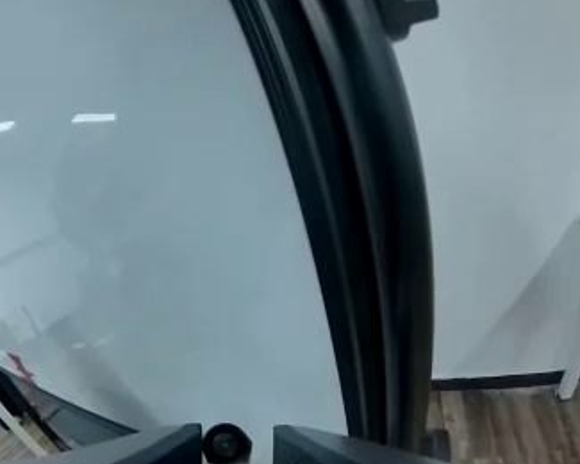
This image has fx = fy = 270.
Q1. Measured from the camera, is the surface at (29,334) farther than the surface at (348,140)? (yes/no)
A1. Yes.

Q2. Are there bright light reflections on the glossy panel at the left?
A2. Yes, there are.

Q3. Does the surface at (175,250) lie farther from the camera than the surface at (316,115)? (yes/no)
A3. Yes.

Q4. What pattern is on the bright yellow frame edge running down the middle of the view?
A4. The frame edge isn't yellow; it is plain black.

Q5. Is the spot at (229,443) in excess of 160mm from the lens? (yes/no)
A5. No.

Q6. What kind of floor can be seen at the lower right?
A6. The floor is brown with a wood-plank look.

